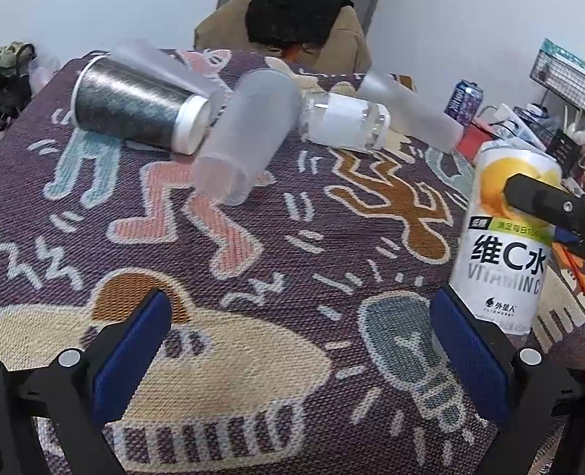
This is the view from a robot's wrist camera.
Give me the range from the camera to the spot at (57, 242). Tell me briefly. Estimated at 20.6 cm.
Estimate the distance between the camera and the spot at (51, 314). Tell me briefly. 16.8 cm from the camera.
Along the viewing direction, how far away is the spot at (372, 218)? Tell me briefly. It's about 32.1 cm away.
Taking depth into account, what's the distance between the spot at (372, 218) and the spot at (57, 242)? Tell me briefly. Around 28.9 cm, point to point.
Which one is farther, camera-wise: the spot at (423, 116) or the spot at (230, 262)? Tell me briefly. It would be the spot at (423, 116).
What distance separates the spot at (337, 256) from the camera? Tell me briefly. Looks like 27.6 cm.
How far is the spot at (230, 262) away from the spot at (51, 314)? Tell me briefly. roughly 13.9 cm
